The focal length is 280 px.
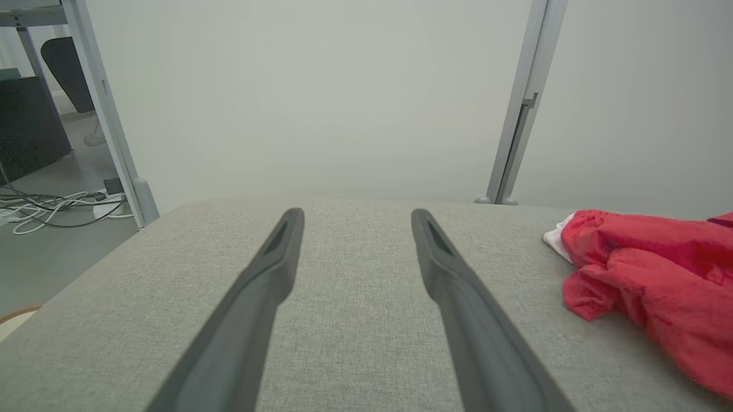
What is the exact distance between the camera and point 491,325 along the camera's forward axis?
63 millimetres

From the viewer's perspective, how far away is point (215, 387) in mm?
52

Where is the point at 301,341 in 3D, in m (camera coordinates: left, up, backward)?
(0.050, -0.114, -0.220)

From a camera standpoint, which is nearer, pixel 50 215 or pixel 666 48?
pixel 666 48

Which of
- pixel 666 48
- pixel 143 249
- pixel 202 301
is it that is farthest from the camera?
pixel 666 48

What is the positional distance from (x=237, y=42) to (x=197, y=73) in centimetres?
13.0

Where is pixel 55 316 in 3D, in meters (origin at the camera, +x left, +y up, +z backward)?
(0.286, -0.110, -0.243)

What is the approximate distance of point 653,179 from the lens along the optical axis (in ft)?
2.241

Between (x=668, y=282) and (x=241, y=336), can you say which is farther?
(x=668, y=282)

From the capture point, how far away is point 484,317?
0.065 m

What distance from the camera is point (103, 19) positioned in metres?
0.618

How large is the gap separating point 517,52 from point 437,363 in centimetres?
63.3

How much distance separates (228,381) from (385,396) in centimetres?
16.8

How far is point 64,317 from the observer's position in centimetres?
24.2

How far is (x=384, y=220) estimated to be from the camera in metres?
0.388

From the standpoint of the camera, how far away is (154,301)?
0.844 ft

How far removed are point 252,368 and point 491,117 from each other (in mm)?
704

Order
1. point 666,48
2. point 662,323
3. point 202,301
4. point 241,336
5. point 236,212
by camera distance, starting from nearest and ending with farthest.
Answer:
point 241,336, point 662,323, point 202,301, point 236,212, point 666,48

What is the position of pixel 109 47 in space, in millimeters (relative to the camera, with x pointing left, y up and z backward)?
(617, 364, -646)

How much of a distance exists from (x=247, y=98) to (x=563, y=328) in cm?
72.5

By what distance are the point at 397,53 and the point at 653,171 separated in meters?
0.700

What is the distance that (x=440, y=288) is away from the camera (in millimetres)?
78

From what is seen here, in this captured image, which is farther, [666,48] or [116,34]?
[116,34]
